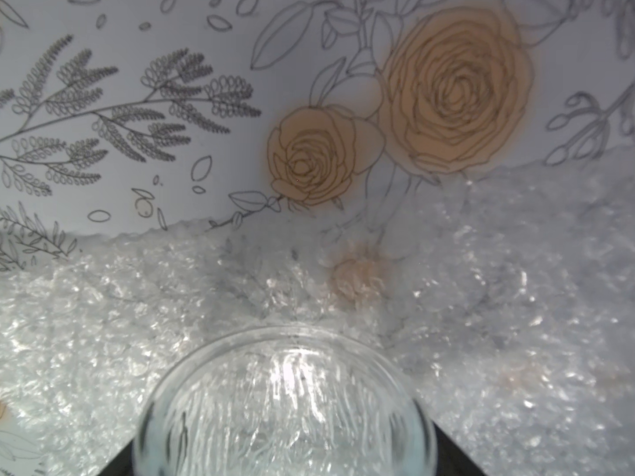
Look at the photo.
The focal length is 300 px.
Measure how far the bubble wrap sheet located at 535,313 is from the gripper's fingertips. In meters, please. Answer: roughly 0.088 m
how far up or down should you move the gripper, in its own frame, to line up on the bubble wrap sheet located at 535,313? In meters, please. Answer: 0.029 m up
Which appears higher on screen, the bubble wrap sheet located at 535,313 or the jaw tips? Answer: the bubble wrap sheet located at 535,313
